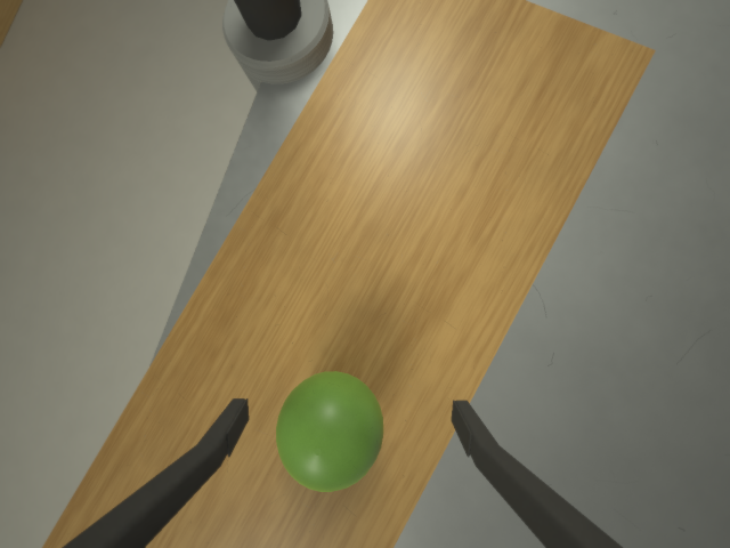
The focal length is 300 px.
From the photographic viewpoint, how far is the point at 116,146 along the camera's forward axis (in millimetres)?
1021

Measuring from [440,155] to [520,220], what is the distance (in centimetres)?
7.9

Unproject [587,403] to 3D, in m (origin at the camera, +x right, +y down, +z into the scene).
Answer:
(0.155, 0.090, 0.208)

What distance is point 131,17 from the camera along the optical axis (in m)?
1.074

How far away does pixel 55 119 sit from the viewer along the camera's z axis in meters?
1.055

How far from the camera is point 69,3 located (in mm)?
1106

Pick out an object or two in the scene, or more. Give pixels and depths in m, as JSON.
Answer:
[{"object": "ball", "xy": [330, 432], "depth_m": 0.158}]

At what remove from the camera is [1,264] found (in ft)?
3.313

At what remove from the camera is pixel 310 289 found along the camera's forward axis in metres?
0.234

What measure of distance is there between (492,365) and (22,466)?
1451 mm

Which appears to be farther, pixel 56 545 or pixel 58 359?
pixel 58 359

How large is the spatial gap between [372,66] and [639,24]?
211 mm

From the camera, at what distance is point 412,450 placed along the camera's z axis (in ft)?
0.704

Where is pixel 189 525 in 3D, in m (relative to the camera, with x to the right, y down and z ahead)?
(-0.130, 0.187, 0.222)

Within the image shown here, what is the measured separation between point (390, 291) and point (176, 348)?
0.578 feet

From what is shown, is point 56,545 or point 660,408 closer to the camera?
point 660,408

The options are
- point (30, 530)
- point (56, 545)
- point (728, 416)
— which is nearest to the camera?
point (728, 416)

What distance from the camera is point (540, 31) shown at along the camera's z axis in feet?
0.790
